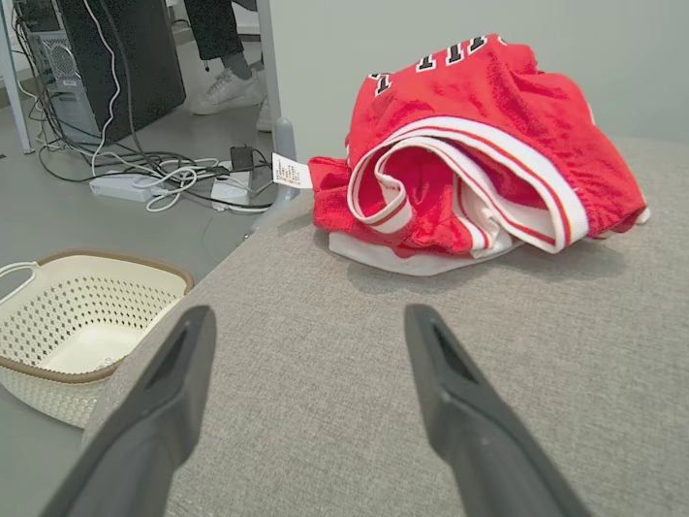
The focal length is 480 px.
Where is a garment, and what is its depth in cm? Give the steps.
Location: (477, 157)
Edges: (314, 208), (592, 120)
Size in the image = sqrt((592 - 314)^2 + (208 - 120)^2) = 292 px
Physical size: about 16.7 cm
Distance from the camera = focal length * physical size / size in the image = 480 * 16.7 / 292 = 27.5 cm
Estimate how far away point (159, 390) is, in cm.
8.2
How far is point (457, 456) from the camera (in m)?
0.076
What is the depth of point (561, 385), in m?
0.210
